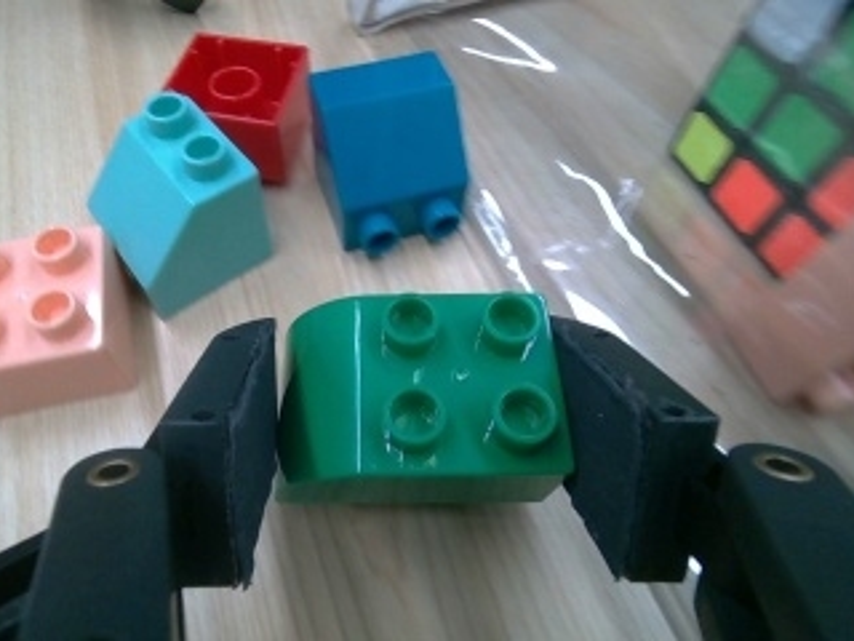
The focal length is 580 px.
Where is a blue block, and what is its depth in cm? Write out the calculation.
Pixel: (385, 102)
Edges: (373, 62), (404, 233)
Apparent size = √((404 − 373)² + (233 − 62)²) = 174 px
Real size ≈ 4.0 cm
Depth = focal length × real size ÷ apparent size = 580 × 4.0 ÷ 174 = 13.3 cm
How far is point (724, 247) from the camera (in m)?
0.146
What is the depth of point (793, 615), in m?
0.048
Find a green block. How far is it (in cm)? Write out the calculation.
Pixel: (425, 420)
Edges: (425, 297), (425, 500)
Apparent size = 500 − 297 = 203 px
Real size ≈ 2.9 cm
Depth = focal length × real size ÷ apparent size = 580 × 2.9 ÷ 203 = 8.3 cm
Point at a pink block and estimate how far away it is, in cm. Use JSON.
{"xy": [33, 351], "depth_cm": 11.0}
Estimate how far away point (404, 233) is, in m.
0.145
